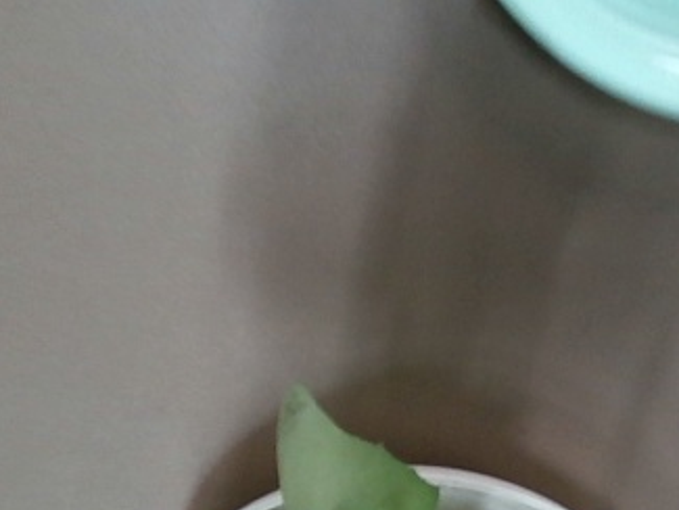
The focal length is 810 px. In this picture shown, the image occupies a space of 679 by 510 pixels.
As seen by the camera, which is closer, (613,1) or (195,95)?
(613,1)

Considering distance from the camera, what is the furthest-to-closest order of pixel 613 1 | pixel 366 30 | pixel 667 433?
pixel 667 433 → pixel 366 30 → pixel 613 1

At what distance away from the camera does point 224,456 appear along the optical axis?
0.278 meters

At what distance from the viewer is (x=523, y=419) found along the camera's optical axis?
265 mm

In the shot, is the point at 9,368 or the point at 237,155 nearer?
the point at 237,155

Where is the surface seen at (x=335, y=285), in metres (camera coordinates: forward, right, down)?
(0.252, -0.001, 0.010)

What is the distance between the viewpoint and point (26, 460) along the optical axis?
284mm

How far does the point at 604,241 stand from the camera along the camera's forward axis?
241 mm

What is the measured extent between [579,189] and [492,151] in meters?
0.028

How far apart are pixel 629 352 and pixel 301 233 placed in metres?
0.111

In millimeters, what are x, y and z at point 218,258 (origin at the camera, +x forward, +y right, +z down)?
(252, -37, 1)

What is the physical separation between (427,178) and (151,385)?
0.374 ft

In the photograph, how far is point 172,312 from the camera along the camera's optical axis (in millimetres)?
259

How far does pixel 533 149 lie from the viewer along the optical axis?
0.232 m

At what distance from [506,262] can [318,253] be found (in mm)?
57

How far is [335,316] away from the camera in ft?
0.839

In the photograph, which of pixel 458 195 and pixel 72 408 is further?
pixel 72 408

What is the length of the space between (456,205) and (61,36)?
0.391 ft

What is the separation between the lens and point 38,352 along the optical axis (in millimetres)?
268

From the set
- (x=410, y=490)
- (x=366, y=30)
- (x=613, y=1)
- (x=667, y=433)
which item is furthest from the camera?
(x=667, y=433)

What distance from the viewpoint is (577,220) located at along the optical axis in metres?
0.239

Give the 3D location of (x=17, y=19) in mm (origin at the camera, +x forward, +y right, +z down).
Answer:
(231, -87, -63)

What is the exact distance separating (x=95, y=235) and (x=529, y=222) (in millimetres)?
131
